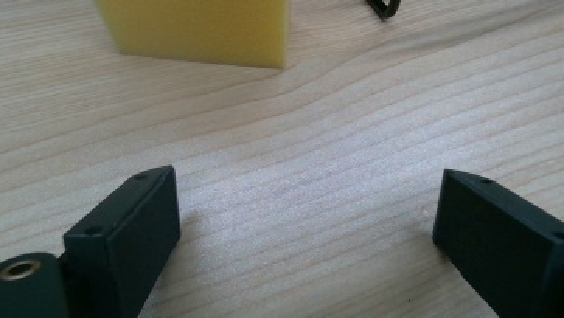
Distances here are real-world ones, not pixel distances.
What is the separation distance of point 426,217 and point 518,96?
68 mm

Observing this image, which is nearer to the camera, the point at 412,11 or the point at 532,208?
the point at 532,208

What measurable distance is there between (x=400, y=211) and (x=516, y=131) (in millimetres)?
58

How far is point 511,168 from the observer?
116 mm

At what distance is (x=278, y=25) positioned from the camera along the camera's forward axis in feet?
0.39

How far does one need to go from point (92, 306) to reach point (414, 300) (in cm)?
8.0

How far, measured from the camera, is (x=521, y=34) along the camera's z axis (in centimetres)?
15.1

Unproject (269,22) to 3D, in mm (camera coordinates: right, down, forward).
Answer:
(-4, -47, 117)

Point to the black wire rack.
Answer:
(381, 2)

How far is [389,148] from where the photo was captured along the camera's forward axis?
0.12 meters

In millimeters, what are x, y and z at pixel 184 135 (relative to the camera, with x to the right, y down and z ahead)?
(-35, -8, 119)

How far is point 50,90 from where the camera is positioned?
127mm

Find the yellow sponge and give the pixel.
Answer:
(193, 20)

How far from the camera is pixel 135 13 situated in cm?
11.9

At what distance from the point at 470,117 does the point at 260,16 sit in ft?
0.28

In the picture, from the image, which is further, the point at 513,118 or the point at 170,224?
the point at 513,118

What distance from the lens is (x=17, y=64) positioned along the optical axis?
133 millimetres

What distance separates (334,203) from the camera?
10.8 centimetres

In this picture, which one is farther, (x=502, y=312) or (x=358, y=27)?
(x=358, y=27)
